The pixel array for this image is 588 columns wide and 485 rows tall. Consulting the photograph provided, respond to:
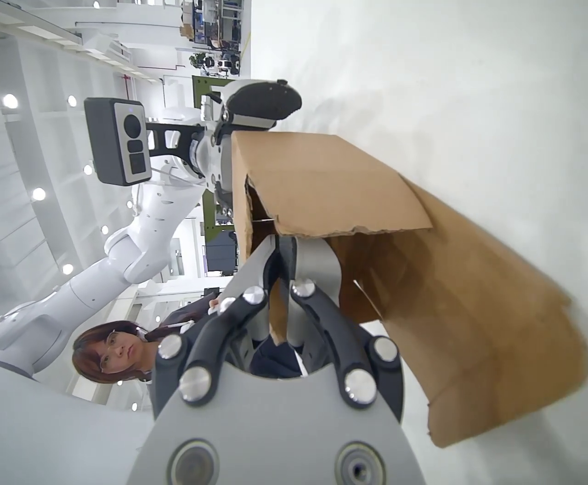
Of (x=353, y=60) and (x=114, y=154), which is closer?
(x=353, y=60)

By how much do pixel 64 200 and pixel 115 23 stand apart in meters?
3.67

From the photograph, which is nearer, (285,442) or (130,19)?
(285,442)

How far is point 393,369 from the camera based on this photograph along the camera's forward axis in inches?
2.40

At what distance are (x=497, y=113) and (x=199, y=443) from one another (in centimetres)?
12.2

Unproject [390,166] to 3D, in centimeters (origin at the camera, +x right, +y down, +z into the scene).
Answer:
(5.4, -3.4, 11.3)

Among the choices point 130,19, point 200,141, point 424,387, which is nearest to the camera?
point 424,387

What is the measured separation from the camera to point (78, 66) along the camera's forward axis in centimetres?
434.2

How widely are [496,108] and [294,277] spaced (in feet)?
0.30

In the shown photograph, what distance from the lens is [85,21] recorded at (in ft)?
12.23

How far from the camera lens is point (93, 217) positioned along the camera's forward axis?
4954mm

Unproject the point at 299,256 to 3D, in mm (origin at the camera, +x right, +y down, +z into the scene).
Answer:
(4, 10, 91)

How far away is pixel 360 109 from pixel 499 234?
0.11 metres

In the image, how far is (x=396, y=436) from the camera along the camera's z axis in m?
0.05

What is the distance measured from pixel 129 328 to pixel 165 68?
6638mm

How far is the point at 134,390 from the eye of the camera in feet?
11.94

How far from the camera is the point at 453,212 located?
80 mm

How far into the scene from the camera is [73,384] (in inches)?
129.26

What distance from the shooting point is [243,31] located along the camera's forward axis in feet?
12.35

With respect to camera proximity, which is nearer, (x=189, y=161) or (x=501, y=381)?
(x=501, y=381)

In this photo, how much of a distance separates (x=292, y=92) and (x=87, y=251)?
21.568ft

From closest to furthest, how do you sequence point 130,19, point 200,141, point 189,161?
point 200,141
point 189,161
point 130,19

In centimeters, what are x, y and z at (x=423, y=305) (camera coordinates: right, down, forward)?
(6.1, 3.3, 9.5)
